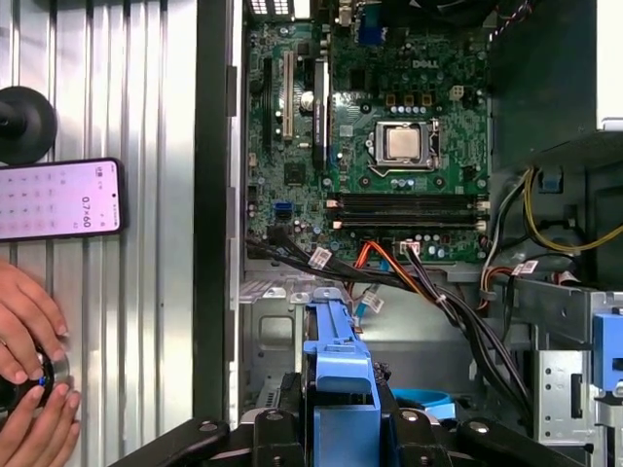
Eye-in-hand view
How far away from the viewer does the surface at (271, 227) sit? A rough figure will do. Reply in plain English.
Looks like 38 centimetres.

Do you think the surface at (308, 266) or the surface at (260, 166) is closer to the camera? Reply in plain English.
Should be the surface at (308, 266).

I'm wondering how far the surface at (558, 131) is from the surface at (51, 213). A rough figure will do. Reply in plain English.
Roughly 47 centimetres.

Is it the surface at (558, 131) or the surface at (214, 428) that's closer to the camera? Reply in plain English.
The surface at (214, 428), I think.

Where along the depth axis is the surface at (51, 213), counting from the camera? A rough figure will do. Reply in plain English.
About 40 centimetres.

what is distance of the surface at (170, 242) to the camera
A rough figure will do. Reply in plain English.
Close to 41 centimetres.

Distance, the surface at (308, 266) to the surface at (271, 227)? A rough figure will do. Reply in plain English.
Roughly 7 centimetres.

